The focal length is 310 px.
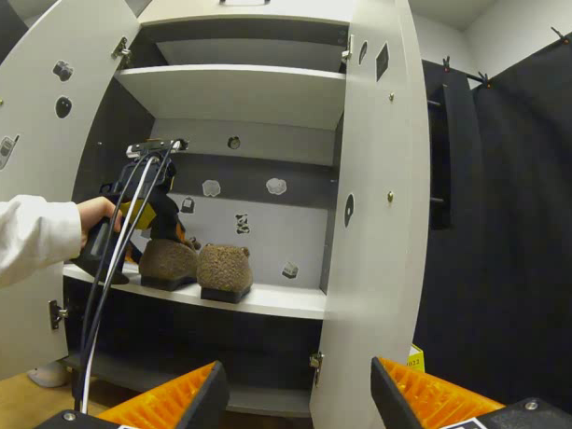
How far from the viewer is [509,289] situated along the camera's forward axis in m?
0.706

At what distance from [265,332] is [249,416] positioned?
9.50 inches

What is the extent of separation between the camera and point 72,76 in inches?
14.00

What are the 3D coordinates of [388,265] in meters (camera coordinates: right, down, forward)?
(0.071, 0.039, 0.193)

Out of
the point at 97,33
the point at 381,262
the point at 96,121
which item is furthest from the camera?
the point at 96,121

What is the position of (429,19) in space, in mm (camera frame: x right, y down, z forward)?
(1025, -1636, 1534)

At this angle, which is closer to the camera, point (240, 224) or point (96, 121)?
point (96, 121)

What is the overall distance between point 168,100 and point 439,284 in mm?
936

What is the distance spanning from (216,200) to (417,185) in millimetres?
651

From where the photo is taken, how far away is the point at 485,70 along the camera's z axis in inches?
52.54

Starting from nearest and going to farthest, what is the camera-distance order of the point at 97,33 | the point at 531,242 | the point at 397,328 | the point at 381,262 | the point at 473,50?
1. the point at 397,328
2. the point at 381,262
3. the point at 97,33
4. the point at 531,242
5. the point at 473,50

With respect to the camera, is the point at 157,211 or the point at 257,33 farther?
the point at 257,33

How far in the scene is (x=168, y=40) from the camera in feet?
1.863

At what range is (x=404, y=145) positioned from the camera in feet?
0.612

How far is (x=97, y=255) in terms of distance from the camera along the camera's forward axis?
306 millimetres

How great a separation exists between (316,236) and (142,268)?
446 millimetres

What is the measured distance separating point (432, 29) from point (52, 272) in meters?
2.412

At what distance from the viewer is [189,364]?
20.55 inches

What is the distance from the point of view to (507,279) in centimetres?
72.4

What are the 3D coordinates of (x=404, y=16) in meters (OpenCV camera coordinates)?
(0.104, -0.205, 0.197)

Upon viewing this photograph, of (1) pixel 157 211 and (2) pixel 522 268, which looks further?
(2) pixel 522 268

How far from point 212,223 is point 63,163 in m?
0.421

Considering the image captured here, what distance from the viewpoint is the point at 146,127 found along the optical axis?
0.726 m
